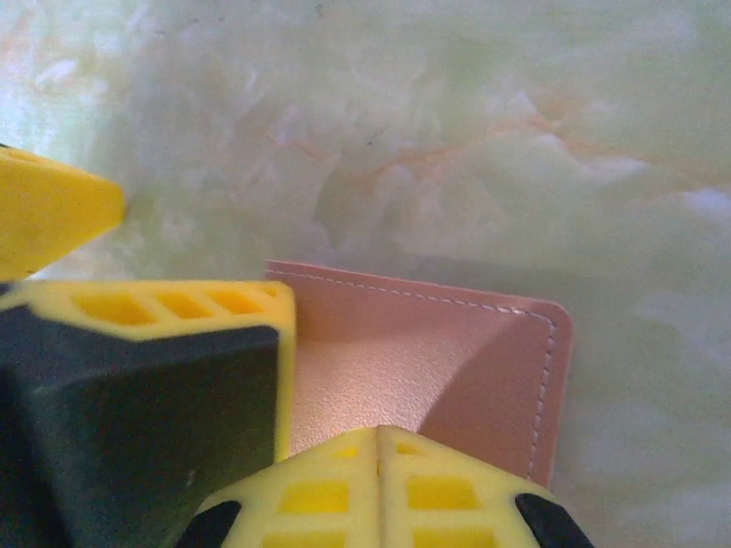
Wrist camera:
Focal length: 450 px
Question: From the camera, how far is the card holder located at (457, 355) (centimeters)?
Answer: 10.1 cm from the camera.

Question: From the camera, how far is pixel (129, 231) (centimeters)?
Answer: 15.9 cm from the camera.

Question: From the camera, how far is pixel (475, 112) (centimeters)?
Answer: 10.2 cm from the camera.

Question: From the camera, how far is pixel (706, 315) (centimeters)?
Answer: 8.1 cm from the camera.

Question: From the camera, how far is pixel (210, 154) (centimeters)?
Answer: 14.2 cm from the camera.

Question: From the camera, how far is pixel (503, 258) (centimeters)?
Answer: 9.9 cm from the camera.

